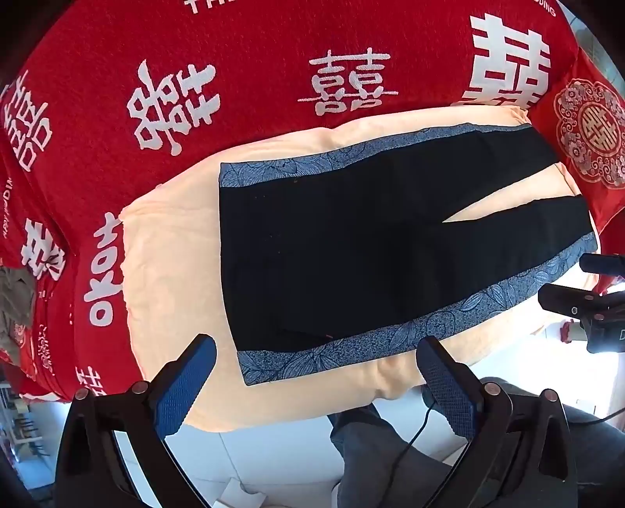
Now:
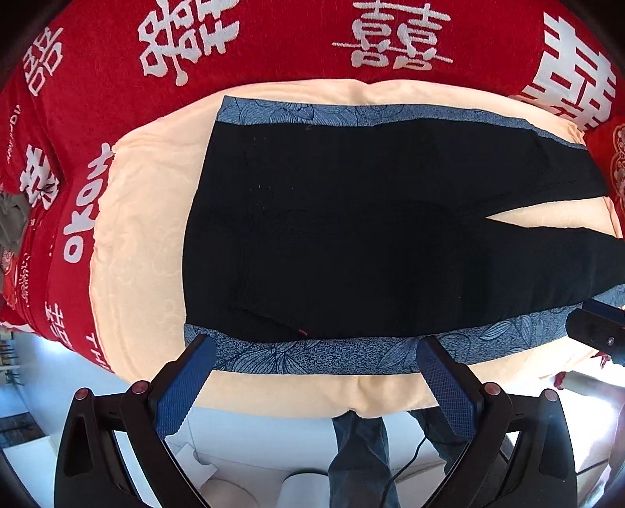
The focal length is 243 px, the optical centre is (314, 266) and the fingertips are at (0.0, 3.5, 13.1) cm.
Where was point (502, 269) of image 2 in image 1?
[466, 256]
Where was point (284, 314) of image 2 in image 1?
[313, 326]
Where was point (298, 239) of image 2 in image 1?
[308, 269]
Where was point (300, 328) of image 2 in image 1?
[326, 334]
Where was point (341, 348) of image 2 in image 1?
[359, 341]
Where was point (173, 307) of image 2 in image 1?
[221, 343]
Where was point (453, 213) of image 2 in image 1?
[419, 224]
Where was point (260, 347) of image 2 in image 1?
[301, 354]
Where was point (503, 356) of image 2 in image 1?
[485, 320]
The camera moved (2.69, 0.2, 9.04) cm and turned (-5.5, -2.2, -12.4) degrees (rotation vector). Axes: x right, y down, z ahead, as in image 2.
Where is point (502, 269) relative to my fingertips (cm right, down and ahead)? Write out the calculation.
Same point in image 1: (466, 256)
Lens distortion: too large to triangulate
Depth by eye ≈ 22.7 cm
Right of the camera ≈ 22.8 cm
Down from the camera ≈ 0.4 cm
Offset = (right, down, depth) - fingertips = (22.8, 0.4, 22.7) - (0.0, 3.5, 13.1) = (22.8, -3.1, 9.6) cm
Would closing now pinch that exact spot? no
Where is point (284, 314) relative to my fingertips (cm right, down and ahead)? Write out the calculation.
Same point in image 1: (313, 326)
Lens distortion: small
Corrected for the turn = (313, 326) rotated by (5.5, 2.2, 12.4) degrees = (312, 301)
Disparity in x = 312 - 284 = 28 px
Pixels from centre = 312 - 314 = -2 px
Depth = (focal length · move right - pixels from centre · move ahead) / disparity = (243 · 2.69 - (-2) · 9.04) / 28 = (653.67 - (-18.08)) / 28 = 671.75 / 28 = 24.0 cm
Right of the camera ≈ -3.0 cm
Down from the camera ≈ 4.9 cm
Offset = (right, down, depth) - fingertips = (-3.0, 4.9, 24.0) - (0.0, 3.5, 13.1) = (-3.0, 1.4, 10.9) cm
Would closing now pinch that exact spot? no
